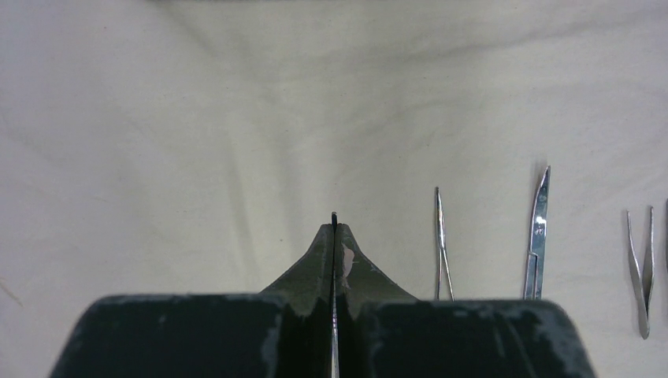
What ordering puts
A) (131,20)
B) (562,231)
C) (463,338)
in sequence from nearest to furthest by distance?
(463,338)
(131,20)
(562,231)

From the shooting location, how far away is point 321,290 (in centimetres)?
7.9

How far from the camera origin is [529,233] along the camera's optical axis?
0.789ft

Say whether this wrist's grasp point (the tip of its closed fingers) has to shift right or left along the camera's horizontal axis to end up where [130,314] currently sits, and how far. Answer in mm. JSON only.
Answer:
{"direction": "left", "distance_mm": 18}

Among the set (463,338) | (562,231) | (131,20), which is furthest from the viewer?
(562,231)

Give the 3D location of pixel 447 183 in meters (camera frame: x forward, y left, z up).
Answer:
(0.235, -0.074, 0.004)

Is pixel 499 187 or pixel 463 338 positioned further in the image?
pixel 499 187

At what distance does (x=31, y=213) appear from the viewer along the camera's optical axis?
0.251 metres

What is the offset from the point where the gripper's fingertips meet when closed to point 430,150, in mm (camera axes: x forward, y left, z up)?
(81, -64, 45)

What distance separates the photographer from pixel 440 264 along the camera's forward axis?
24.8 centimetres

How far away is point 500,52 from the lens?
0.214 meters

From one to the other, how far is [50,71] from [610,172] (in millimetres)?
385

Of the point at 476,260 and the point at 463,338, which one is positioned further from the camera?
the point at 476,260

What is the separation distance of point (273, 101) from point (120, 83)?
0.105m

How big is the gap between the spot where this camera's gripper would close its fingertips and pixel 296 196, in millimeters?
97

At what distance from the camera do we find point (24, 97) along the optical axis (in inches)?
9.15

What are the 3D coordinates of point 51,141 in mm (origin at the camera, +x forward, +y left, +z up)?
(239, 204, 34)

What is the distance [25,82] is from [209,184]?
0.462ft

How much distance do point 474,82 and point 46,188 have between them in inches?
12.22

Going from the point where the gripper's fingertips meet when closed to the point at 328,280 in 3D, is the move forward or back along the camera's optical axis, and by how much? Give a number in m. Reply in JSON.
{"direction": "back", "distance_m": 0.063}

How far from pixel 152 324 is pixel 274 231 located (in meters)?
0.219

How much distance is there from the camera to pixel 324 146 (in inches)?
9.15

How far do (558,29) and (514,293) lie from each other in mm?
182

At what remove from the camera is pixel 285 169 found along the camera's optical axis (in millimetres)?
237

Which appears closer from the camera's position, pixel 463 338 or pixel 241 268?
pixel 463 338

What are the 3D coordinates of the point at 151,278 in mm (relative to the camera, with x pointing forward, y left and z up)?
(259, 144, -68)

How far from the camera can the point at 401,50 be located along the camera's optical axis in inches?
8.52
